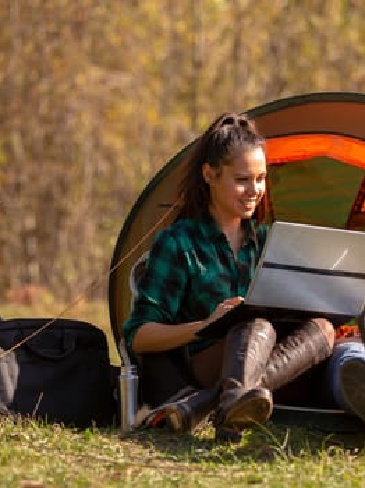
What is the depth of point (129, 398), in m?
7.21
